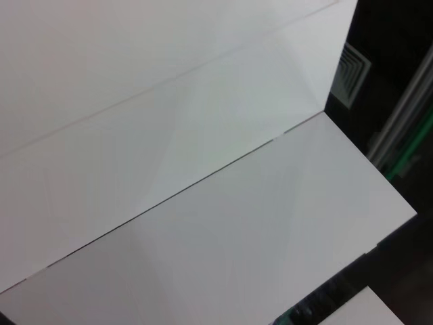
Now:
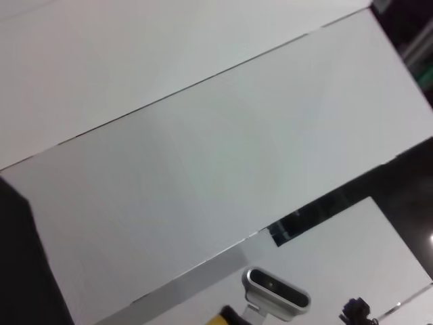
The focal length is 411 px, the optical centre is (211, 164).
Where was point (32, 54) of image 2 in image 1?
[24, 188]
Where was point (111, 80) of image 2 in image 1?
[98, 201]
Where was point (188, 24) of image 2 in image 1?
[164, 145]
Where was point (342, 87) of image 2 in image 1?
[314, 183]
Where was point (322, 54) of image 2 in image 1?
[290, 155]
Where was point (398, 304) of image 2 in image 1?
out of view
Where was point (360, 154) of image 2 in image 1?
[341, 243]
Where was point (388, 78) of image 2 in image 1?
[354, 170]
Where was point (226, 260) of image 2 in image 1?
out of view
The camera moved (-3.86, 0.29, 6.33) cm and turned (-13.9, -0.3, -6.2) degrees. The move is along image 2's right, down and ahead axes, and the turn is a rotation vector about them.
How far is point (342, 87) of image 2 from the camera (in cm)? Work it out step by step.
Same point in image 1: (314, 183)
Lens distortion: small
With the camera's turn undone = (314, 183) rotated by (13.9, 0.3, 6.2) degrees = (321, 94)
Disparity in x = 321 - 342 = -21 px
Pixels from centre = 321 - 211 = 110 px
Depth = (focal length × move right - pixels from centre × move ahead) / disparity = (411 × (-3.86) - 110 × 6.33) / (-21) = (-1586.46 - 696.3) / (-21) = -2282.76 / (-21) = 108.7 cm
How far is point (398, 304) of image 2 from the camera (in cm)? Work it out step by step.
Same point in image 1: out of view, so can't triangulate
Depth by eye ≈ 154.1 cm
